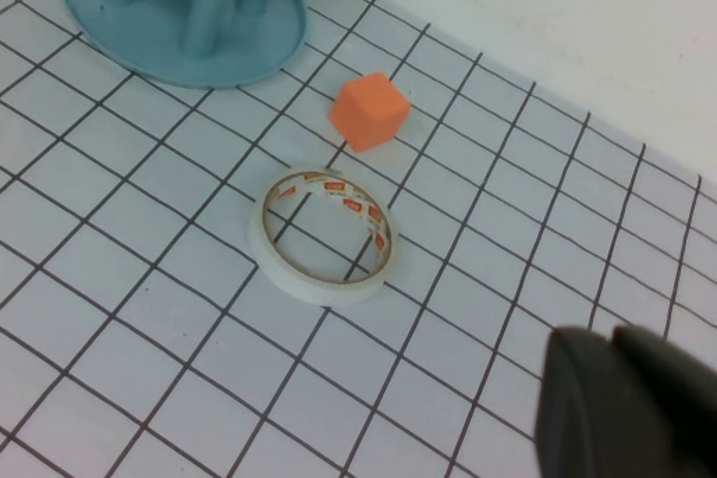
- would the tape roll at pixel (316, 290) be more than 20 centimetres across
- no
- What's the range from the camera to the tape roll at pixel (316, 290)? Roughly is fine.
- about 0.49 metres
